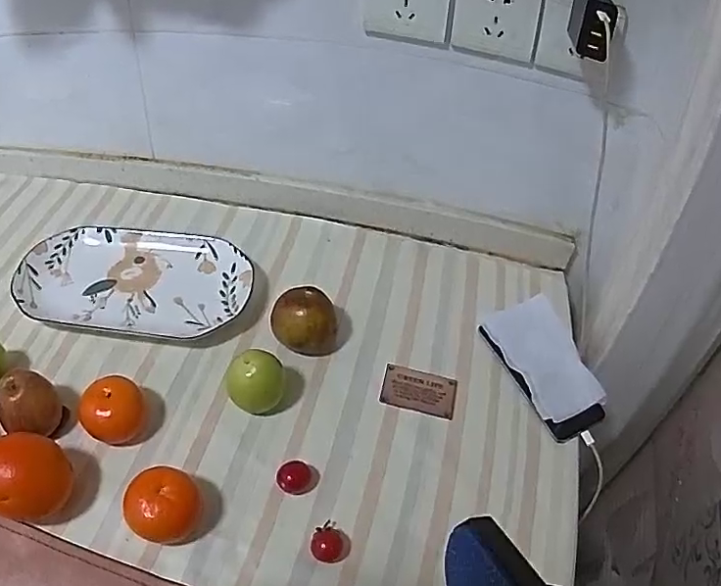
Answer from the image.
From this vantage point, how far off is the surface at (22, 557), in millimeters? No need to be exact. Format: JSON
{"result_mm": 416}
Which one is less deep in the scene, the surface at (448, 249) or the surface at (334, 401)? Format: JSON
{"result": "surface at (334, 401)"}
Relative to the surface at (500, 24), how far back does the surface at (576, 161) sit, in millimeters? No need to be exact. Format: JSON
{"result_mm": 96}
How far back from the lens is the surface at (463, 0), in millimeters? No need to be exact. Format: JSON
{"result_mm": 558}
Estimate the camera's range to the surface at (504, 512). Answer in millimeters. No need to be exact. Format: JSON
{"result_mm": 520}
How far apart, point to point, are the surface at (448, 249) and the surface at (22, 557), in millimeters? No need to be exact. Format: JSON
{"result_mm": 586}
